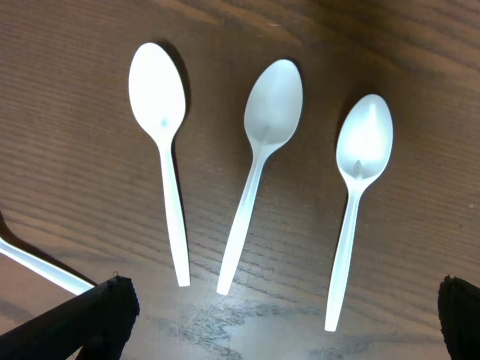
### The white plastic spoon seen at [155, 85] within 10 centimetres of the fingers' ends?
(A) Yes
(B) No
B

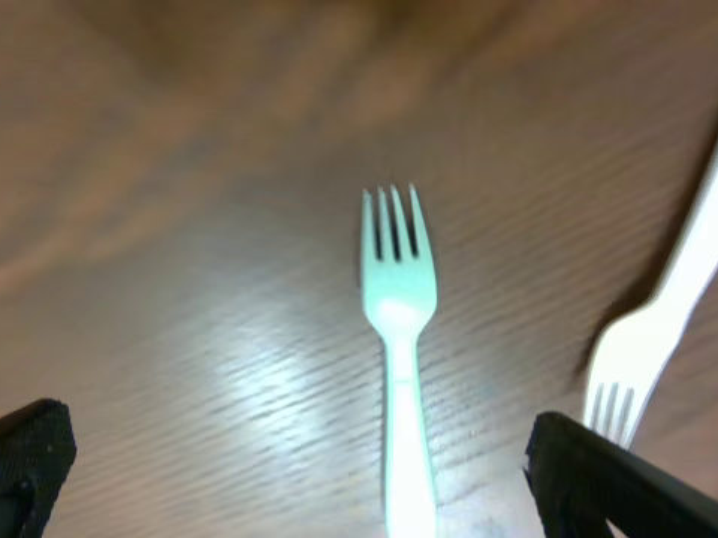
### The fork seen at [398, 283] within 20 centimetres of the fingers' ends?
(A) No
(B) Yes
B

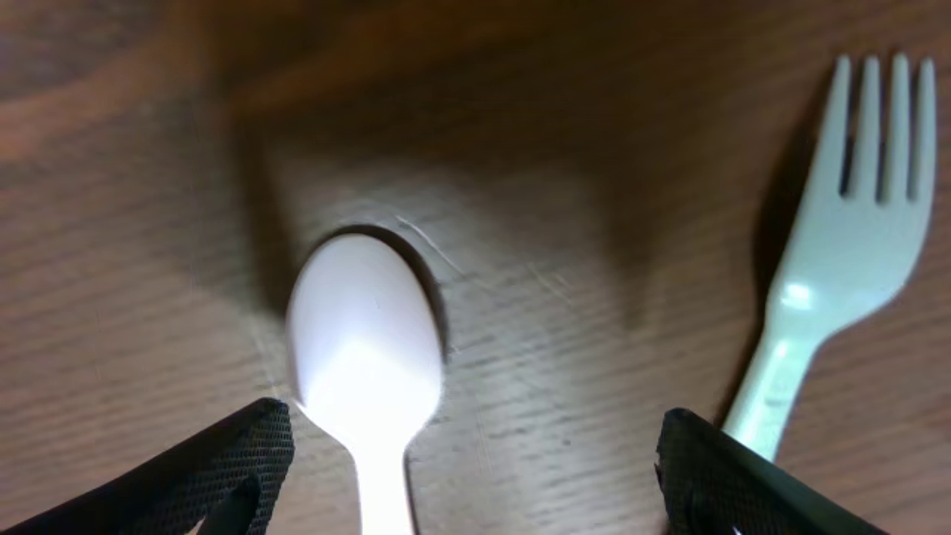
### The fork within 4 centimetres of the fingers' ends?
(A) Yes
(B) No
B

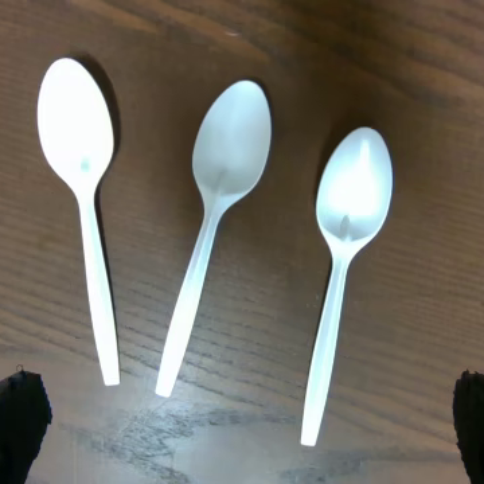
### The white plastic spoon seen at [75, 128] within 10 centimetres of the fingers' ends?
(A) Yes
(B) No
B

